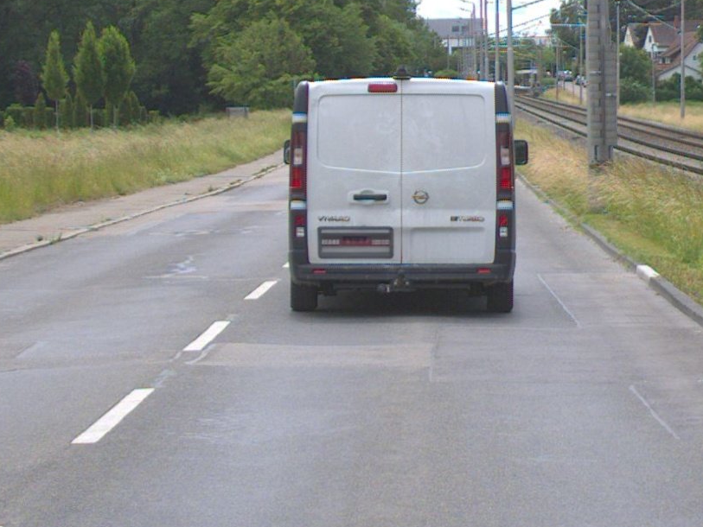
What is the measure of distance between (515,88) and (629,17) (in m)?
23.7

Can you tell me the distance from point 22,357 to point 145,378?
235 centimetres

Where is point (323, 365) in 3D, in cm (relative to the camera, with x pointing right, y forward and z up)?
(-18, 1923, -65)

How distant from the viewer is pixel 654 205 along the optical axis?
1510 inches

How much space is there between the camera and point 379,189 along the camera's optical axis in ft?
75.7

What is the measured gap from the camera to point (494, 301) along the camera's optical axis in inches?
934

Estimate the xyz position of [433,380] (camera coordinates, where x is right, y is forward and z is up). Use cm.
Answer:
(50, 1816, -71)

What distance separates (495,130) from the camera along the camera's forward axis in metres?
23.1

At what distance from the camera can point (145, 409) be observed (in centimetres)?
1635

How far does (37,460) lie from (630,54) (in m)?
33.1

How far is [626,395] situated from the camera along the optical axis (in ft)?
56.6

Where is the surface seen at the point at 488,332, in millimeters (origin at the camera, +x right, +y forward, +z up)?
(1038, 22384, -514)

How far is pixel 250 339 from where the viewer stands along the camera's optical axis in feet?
70.4

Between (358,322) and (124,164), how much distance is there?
42223 mm

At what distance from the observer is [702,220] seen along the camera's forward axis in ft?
110

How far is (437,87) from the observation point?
75.8 ft
